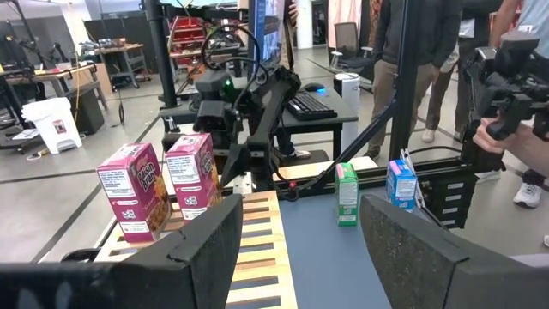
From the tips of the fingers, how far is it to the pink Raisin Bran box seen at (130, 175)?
around 11.5 inches

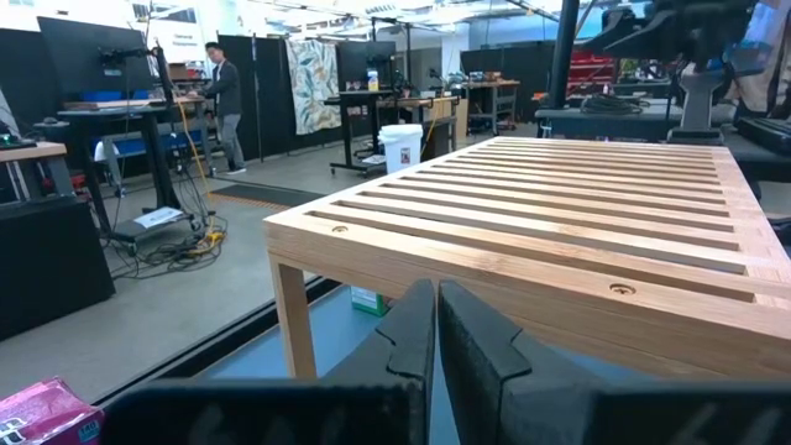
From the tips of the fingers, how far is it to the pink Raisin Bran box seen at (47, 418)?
around 6.7 inches

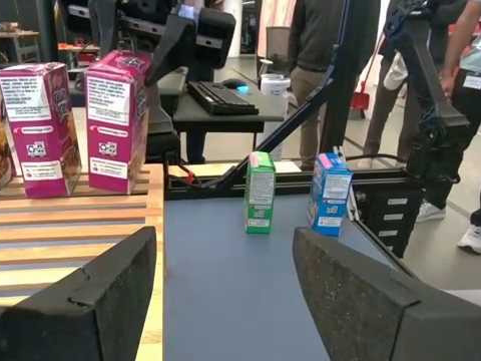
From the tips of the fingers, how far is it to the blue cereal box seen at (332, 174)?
around 17.3 inches

